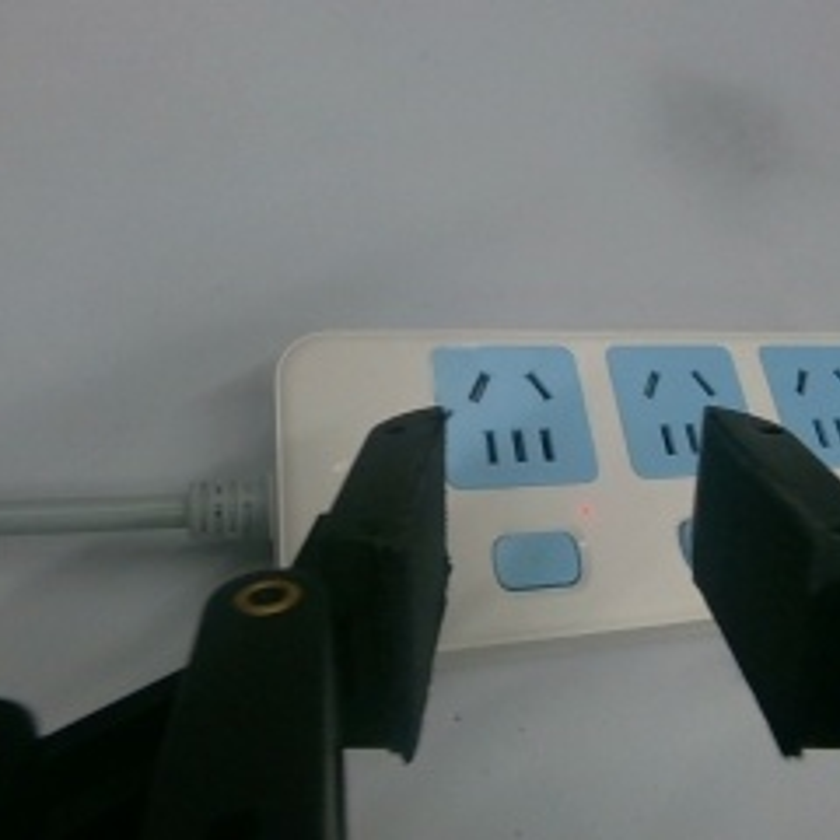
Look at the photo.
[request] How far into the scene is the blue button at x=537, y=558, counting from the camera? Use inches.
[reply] ~6.1 in
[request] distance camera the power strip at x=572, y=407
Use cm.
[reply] ~17.2 cm
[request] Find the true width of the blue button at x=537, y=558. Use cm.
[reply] ~1.1 cm
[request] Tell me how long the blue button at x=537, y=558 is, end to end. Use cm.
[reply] ~1.8 cm
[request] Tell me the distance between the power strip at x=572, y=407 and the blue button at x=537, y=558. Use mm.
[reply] ~36 mm
